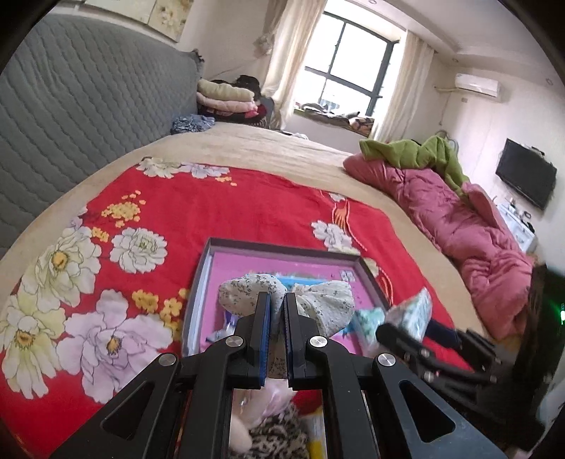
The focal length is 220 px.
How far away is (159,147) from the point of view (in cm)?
74.4

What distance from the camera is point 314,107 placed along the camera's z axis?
2.57 meters

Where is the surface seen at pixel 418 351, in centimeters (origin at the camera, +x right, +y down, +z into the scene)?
(9.3, 7.3, 11.0)

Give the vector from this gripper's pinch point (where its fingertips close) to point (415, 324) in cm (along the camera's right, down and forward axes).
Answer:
(10.7, 2.9, 0.6)

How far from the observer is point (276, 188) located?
0.62m

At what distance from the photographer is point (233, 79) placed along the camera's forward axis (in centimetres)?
202.4

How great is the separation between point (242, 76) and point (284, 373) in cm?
284.7

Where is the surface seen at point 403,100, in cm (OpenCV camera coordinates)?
(175.2, -198.8, 220.1)

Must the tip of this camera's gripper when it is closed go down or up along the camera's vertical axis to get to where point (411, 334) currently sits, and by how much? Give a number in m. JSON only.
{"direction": "down", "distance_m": 0.034}

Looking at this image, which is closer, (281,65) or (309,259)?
(309,259)

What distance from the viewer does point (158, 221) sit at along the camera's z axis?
0.38 meters

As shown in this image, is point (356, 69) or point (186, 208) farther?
point (356, 69)

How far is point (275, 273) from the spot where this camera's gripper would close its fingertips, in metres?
0.24

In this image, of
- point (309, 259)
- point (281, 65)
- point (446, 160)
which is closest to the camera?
point (309, 259)

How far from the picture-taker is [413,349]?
0.11 metres

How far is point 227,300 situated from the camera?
0.12 meters

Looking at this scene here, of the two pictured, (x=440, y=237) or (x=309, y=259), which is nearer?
(x=309, y=259)

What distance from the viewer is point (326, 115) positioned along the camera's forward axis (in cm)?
247.5

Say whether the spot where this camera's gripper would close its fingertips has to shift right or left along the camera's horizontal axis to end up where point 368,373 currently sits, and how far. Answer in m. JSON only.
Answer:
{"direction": "right", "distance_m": 0.033}

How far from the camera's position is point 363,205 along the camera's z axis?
2.295 feet

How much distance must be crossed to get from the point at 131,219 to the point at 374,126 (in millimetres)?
3127

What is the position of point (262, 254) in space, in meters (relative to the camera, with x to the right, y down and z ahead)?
(-0.029, 0.022, 0.393)

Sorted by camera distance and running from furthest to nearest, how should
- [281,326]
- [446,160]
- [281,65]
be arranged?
[281,65], [446,160], [281,326]

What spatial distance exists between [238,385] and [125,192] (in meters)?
0.52

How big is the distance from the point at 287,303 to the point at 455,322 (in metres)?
0.51

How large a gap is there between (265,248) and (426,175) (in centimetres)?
94.9

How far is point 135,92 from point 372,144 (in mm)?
1117
